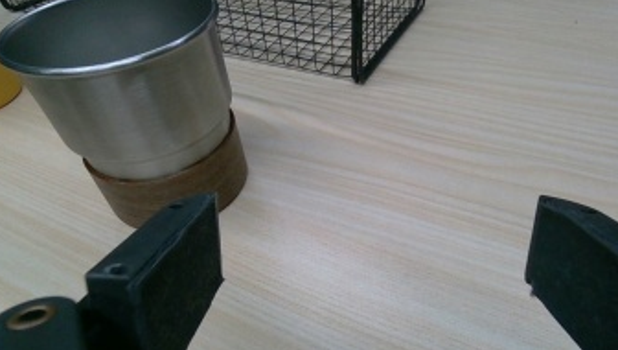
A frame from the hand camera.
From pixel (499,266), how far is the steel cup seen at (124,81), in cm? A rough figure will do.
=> 16
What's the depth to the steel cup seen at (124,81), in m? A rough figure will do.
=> 0.13
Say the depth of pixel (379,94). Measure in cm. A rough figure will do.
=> 26
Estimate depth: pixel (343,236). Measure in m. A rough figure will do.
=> 0.18
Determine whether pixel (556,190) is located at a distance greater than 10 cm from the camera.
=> yes
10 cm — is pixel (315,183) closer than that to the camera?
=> no
